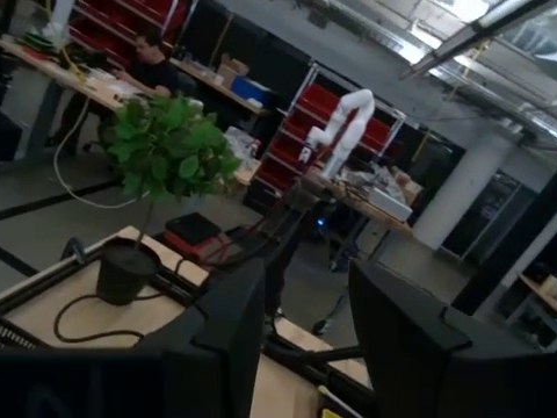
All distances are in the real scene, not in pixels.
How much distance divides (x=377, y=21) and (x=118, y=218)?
11.438 ft

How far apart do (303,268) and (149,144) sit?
3.083 m

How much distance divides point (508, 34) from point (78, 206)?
3832mm

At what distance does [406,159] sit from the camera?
14.158 ft

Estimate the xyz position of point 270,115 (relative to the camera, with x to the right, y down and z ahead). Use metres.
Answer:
(-0.085, -1.022, 4.123)

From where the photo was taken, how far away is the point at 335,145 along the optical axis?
2.440 metres

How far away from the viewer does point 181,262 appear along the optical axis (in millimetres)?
991

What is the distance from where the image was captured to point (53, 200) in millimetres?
2441

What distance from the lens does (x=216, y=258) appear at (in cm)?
268.4

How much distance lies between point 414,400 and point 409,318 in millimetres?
15

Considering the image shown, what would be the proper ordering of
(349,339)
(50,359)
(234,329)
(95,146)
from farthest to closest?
1. (95,146)
2. (349,339)
3. (234,329)
4. (50,359)

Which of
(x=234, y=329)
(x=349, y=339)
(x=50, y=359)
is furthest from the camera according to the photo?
(x=349, y=339)

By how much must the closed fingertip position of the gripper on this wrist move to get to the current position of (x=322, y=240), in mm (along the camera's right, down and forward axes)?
(429, 303, 3703)

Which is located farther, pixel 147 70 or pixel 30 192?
pixel 147 70

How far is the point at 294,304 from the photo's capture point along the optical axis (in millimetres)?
2887

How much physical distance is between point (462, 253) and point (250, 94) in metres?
3.727

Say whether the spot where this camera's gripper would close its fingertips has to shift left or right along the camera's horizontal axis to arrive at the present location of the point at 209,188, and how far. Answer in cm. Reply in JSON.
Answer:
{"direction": "left", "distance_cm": 12.5}

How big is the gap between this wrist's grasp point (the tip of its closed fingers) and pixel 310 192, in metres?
0.522

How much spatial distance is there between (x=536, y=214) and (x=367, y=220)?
299.3 cm

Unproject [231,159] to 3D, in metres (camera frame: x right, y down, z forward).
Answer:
(-0.080, -0.084, 0.639)

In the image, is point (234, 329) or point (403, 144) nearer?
point (234, 329)

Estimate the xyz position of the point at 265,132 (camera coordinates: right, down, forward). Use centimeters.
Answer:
(-14.8, -83.1, 412.1)

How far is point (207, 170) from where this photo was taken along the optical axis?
612 mm

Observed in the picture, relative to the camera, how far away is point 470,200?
17.057ft

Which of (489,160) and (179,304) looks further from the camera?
(489,160)

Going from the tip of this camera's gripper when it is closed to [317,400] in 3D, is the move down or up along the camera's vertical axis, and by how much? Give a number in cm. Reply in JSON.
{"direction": "down", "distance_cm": 39.6}

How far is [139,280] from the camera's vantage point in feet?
2.373
